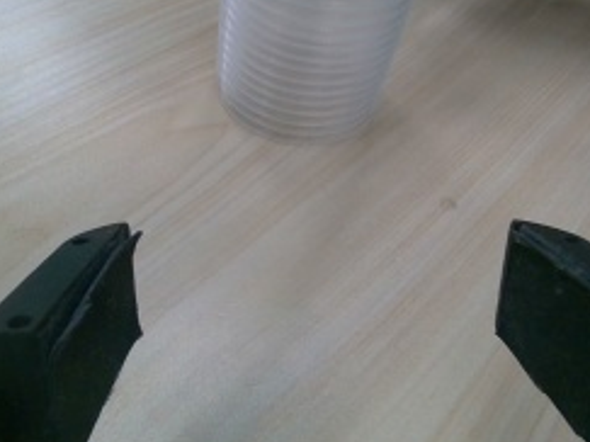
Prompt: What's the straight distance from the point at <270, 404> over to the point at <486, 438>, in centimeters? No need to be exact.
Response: 6 cm

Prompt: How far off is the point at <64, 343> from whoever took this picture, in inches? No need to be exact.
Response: 3 in

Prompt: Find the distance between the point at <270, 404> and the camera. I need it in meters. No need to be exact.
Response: 0.15 m

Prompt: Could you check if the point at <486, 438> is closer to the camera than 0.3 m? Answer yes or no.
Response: yes

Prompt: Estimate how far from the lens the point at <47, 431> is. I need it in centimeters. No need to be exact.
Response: 7 cm

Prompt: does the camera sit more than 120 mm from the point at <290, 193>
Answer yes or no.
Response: yes

